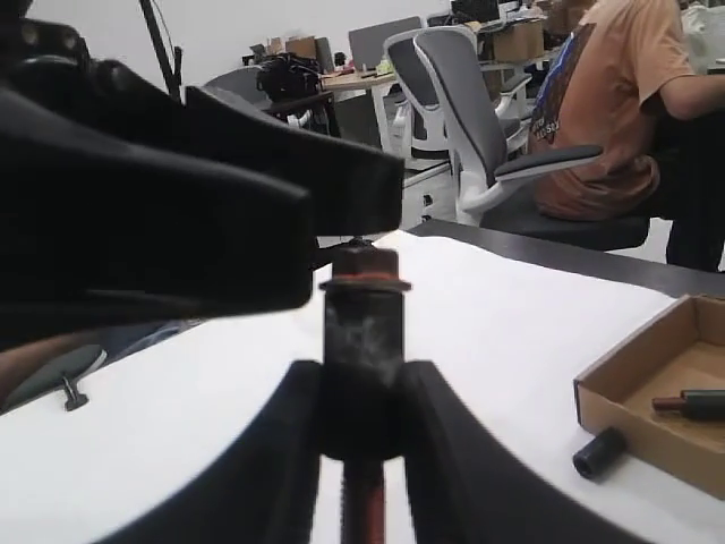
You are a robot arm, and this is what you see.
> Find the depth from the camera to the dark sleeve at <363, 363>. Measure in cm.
11.2 cm
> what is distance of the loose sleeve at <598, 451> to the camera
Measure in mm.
363 mm
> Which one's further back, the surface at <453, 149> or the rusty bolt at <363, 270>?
the surface at <453, 149>
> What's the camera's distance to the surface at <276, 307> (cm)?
9.9 cm
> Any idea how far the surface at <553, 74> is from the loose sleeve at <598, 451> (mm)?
1253 mm
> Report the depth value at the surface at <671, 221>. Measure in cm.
165.4 cm
